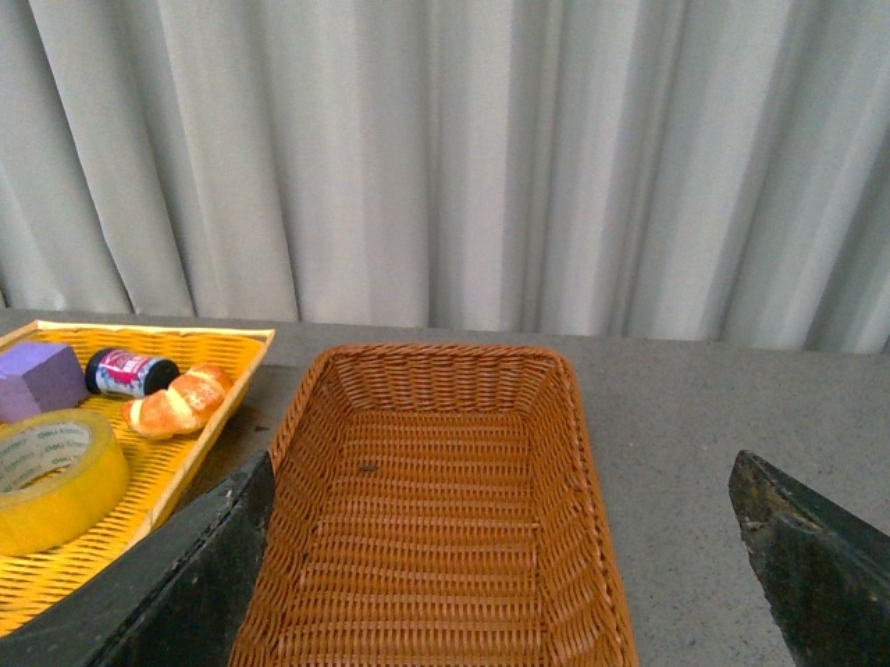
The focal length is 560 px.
From the camera's view, which way should the gripper move to reach the tape: right or left?
left
Measuring the gap starting at the gripper and ending at the tape, which direction would the ruler point, from the camera's view, left or right?
left
